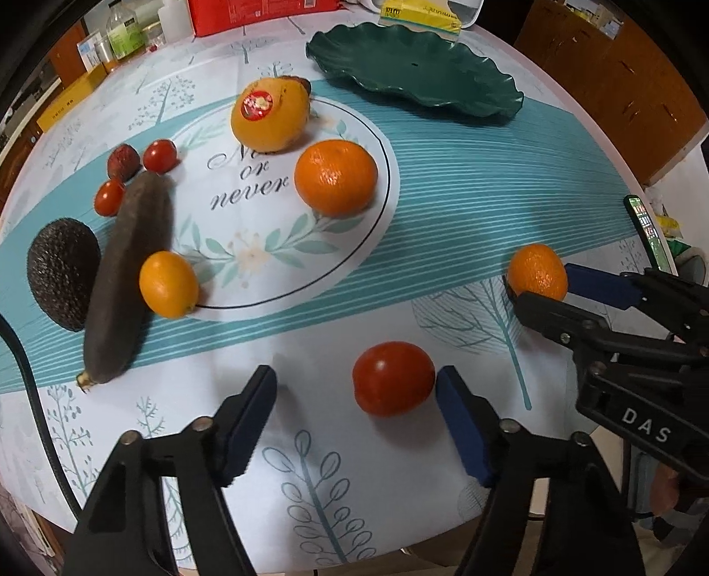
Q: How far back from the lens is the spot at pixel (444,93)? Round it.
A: 21 cm
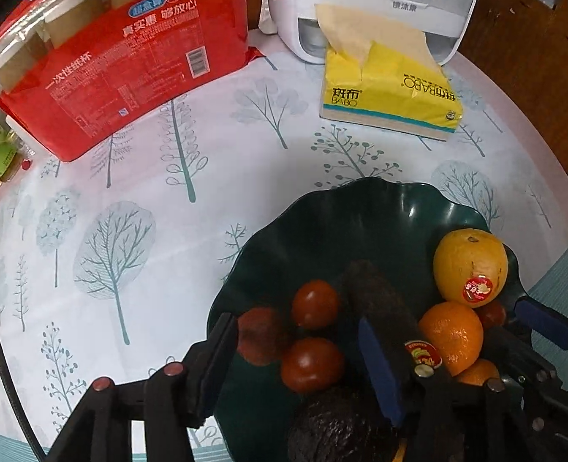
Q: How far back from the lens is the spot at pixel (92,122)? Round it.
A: 21 cm
